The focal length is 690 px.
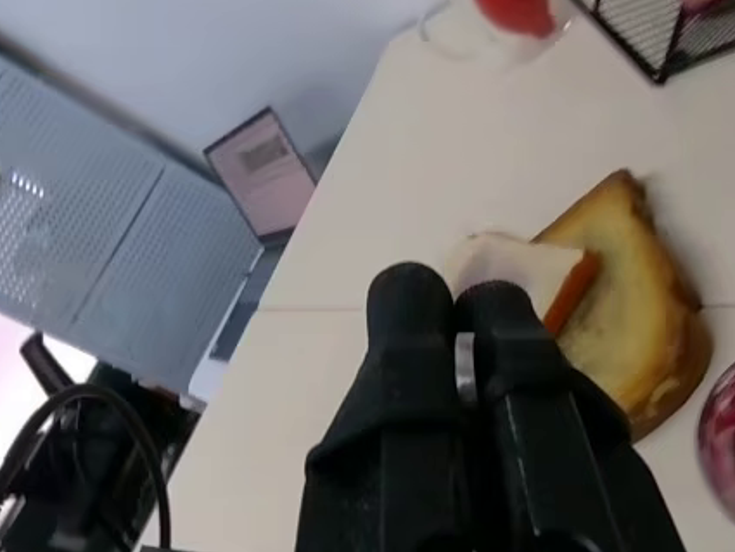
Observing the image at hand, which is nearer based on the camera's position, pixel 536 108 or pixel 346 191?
pixel 536 108

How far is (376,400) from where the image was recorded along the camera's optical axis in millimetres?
69

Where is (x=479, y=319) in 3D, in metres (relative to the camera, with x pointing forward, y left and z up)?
(0.090, -0.015, -0.006)

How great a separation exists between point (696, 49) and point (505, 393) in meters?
0.391

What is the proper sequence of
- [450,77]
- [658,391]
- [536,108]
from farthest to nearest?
[450,77] → [536,108] → [658,391]

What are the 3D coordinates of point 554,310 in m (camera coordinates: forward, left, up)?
(0.331, -0.091, -0.017)

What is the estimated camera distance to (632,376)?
11.37 inches

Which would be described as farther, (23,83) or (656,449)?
(23,83)

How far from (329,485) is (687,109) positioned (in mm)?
375

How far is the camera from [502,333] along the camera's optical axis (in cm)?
8.2

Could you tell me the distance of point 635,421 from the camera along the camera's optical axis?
284 mm

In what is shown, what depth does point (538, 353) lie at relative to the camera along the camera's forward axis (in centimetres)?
7.6

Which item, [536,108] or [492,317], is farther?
[536,108]

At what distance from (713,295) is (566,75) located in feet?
0.831

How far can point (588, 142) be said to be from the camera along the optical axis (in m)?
0.433

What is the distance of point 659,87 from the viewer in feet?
1.323

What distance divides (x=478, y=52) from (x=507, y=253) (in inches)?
13.26

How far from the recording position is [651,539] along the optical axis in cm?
6.1

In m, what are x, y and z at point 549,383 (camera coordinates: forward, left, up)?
(0.071, -0.019, -0.011)

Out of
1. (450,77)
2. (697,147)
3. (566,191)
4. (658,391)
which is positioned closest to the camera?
(658,391)

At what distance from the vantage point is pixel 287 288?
29.17 inches

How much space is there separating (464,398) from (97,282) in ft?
5.400

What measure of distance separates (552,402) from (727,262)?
10.77 inches
